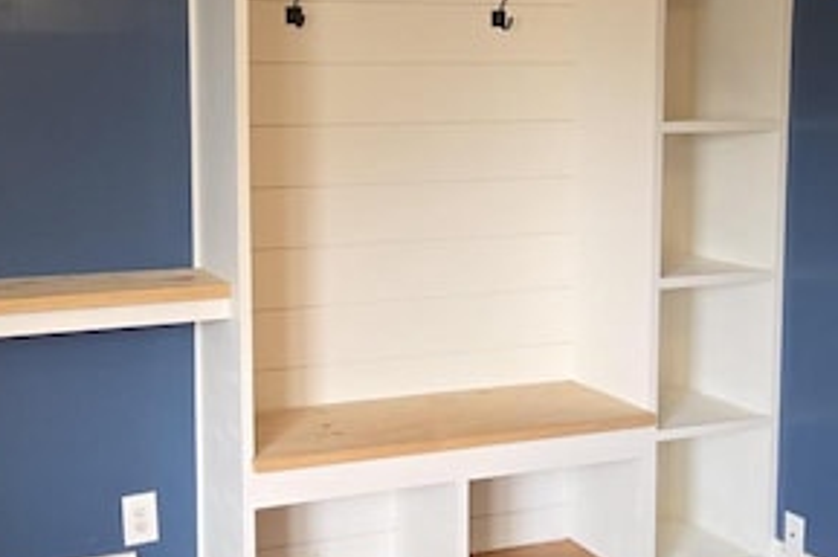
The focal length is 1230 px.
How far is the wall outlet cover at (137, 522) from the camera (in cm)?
326.6
